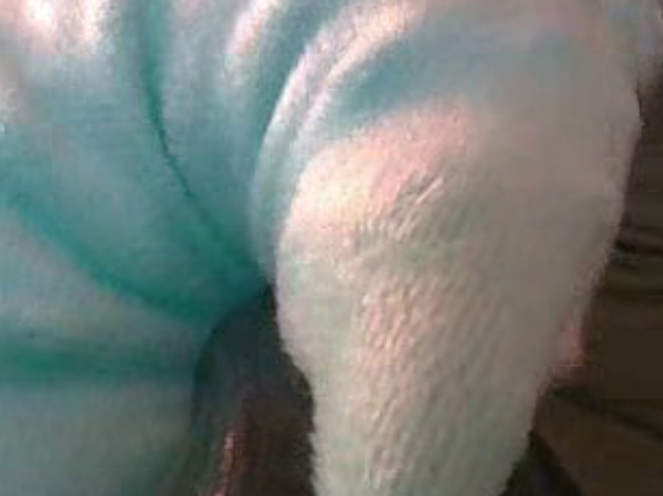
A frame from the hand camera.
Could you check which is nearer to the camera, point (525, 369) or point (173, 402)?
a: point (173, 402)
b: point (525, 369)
b: point (525, 369)
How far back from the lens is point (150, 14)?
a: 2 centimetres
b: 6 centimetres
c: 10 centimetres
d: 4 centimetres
c: 10 centimetres
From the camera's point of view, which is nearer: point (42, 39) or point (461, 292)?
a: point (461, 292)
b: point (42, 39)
a: point (461, 292)
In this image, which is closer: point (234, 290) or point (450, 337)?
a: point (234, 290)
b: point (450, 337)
b: point (450, 337)
